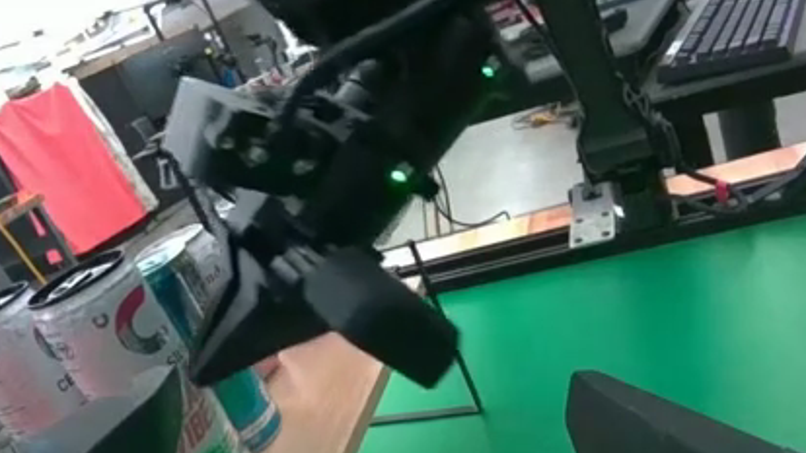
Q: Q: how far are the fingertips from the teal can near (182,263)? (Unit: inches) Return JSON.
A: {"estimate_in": 11.0}
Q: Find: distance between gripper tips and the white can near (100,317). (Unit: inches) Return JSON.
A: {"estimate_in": 8.9}
